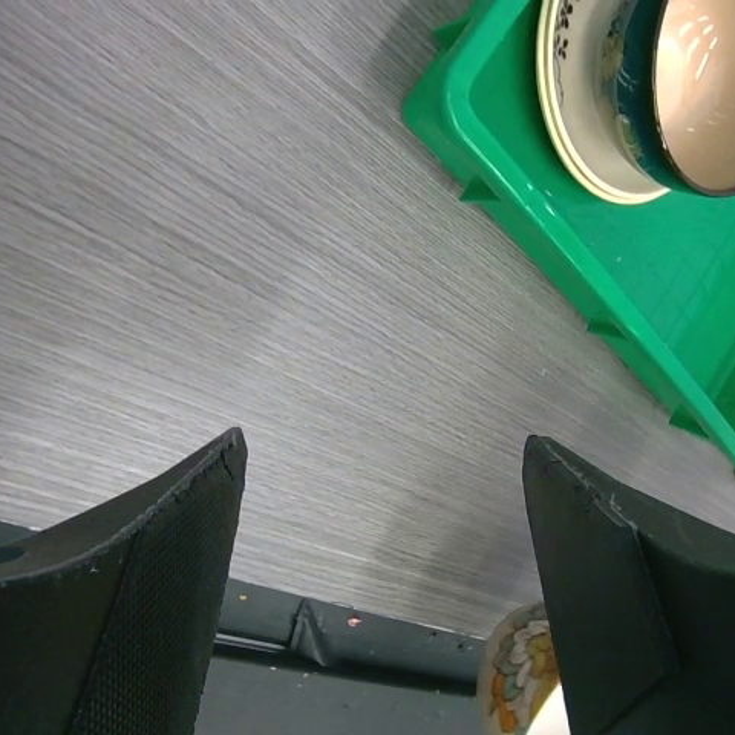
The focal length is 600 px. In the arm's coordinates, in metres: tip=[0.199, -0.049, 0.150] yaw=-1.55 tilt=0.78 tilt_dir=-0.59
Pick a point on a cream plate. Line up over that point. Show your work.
Cream plate: at (574, 26)
Where the gripper would land: (234, 339)
Offset right in the image ≈ 0.165 m
Offset up in the image ≈ 0.143 m
Image right, in the arm's axes = (cos(yaw), sin(yaw)) = (cos(-1.55), sin(-1.55)) = (0.021, -1.000)
Image up, in the arm's axes = (-sin(yaw), cos(yaw)) = (1.000, 0.021)
Move = offset right * image right + offset up * image up = 0.165 * (0.021, -1.000) + 0.143 * (1.000, 0.021) = (0.146, -0.162) m
Goal = tip + move = (0.199, -0.049) + (0.146, -0.162) = (0.345, -0.211) m
Length of the move = sqrt(0.146^2 + (-0.162)^2) = 0.218 m
Lined up before moving (within 0.02 m)? 0.218 >= 0.02, so no
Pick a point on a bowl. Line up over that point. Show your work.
Bowl: at (711, 80)
Where the gripper would land: (234, 339)
Offset right in the image ≈ 0.243 m
Offset up in the image ≈ 0.123 m
Image right, in the arm's axes = (cos(yaw), sin(yaw)) = (cos(-1.55), sin(-1.55)) = (0.021, -1.000)
Image up, in the arm's axes = (-sin(yaw), cos(yaw)) = (1.000, 0.021)
Move = offset right * image right + offset up * image up = 0.243 * (0.021, -1.000) + 0.123 * (1.000, 0.021) = (0.128, -0.240) m
Goal = tip + move = (0.199, -0.049) + (0.128, -0.240) = (0.327, -0.289) m
Length of the move = sqrt(0.128^2 + (-0.240)^2) = 0.272 m
Lined up before moving (within 0.02 m)? 0.272 >= 0.02, so no
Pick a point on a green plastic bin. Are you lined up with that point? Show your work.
Green plastic bin: at (734, 299)
Where the gripper would land: (234, 339)
Offset right in the image ≈ 0.374 m
Offset up in the image ≈ -0.007 m (measured in the arm's xy plane; from this camera angle, the point appears above the landing spot)
Image right, in the arm's axes = (cos(yaw), sin(yaw)) = (cos(-1.55), sin(-1.55)) = (0.021, -1.000)
Image up, in the arm's axes = (-sin(yaw), cos(yaw)) = (1.000, 0.021)
Move = offset right * image right + offset up * image up = 0.374 * (0.021, -1.000) + (-0.007) * (1.000, 0.021) = (0.001, -0.374) m
Goal = tip + move = (0.199, -0.049) + (0.001, -0.374) = (0.200, -0.423) m
Length of the move = sqrt(0.001^2 + (-0.374)^2) = 0.374 m
Lined up (within 0.02 m)? 0.374 >= 0.02, so no
